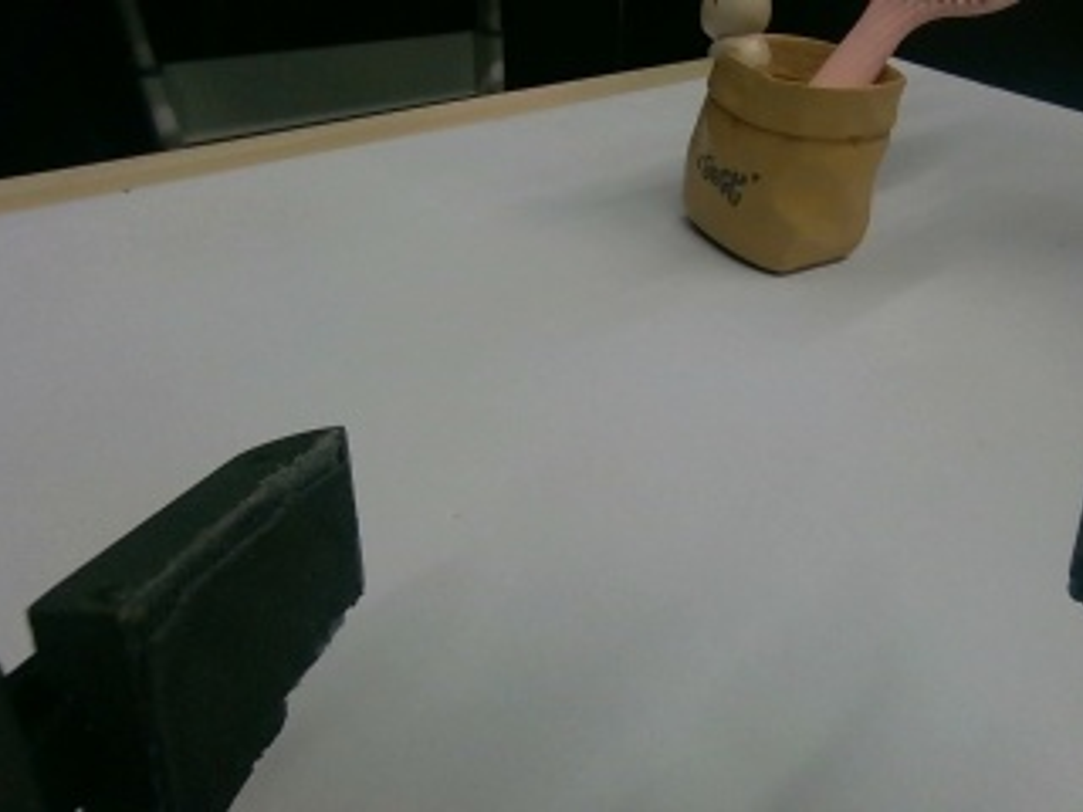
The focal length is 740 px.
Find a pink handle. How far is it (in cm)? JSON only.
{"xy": [878, 38], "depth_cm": 29.3}
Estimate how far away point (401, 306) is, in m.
0.27
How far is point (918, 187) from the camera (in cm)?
41.0
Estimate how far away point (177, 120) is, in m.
1.44
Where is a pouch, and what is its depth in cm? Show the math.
Position in the image: (797, 160)
Opposite edges: (695, 129), (875, 178)
Size in pixels = √((875 - 695)² + (178 - 129)²) = 187 px
True size ≈ 7.7 cm
Distance = focal length · true size / size in pixels = 740 · 7.7 / 187 = 30.5 cm
